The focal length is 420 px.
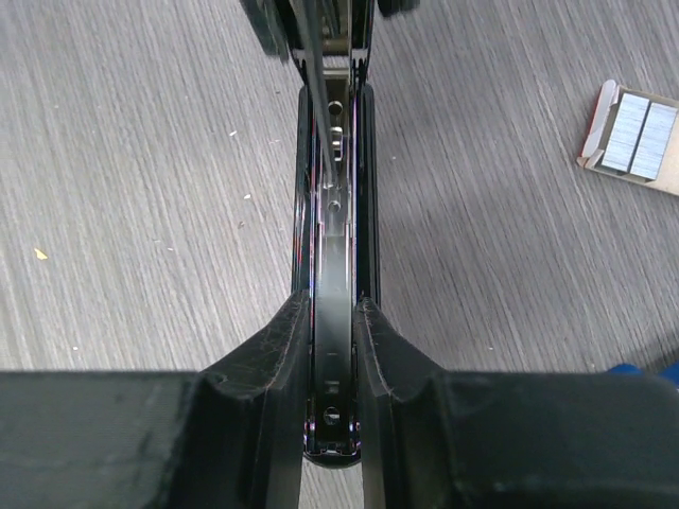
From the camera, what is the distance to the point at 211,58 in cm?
22.1

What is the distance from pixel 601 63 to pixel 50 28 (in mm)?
295

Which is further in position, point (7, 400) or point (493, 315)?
point (493, 315)

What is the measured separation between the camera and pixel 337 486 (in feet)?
0.683

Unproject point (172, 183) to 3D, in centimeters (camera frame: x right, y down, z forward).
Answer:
(-9.0, -3.7, 22.1)

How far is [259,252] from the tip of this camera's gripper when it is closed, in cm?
7.9

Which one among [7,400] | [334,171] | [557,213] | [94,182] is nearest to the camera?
[7,400]

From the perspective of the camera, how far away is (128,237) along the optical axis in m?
0.222

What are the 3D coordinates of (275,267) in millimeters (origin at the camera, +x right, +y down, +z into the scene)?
(-34, 7, 215)

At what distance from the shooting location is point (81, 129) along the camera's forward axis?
0.227 metres

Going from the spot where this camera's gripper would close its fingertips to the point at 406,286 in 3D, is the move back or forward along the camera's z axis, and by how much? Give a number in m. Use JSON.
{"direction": "forward", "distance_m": 0.059}

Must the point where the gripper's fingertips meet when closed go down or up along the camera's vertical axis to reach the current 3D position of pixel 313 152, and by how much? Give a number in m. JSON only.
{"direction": "up", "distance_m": 0.050}

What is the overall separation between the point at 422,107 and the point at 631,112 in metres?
0.097

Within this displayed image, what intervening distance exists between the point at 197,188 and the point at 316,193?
0.113 meters

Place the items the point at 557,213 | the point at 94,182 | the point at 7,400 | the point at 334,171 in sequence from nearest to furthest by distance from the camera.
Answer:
the point at 7,400
the point at 334,171
the point at 557,213
the point at 94,182

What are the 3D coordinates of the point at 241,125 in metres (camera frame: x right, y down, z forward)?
(-0.053, -0.068, 0.219)

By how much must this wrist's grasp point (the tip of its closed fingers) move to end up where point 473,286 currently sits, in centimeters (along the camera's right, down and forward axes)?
(6.8, -0.2, 5.6)

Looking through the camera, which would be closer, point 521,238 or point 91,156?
point 521,238

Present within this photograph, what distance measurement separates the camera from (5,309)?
0.744 ft

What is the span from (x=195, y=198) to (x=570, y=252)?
0.192 m

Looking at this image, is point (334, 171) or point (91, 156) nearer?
point (334, 171)

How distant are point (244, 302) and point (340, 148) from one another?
11.5 centimetres

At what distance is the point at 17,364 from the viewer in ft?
0.739

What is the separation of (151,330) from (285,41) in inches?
6.81

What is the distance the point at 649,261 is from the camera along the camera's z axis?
0.199 m

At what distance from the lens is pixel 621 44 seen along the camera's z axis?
0.203m

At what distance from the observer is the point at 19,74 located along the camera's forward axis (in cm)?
23.1
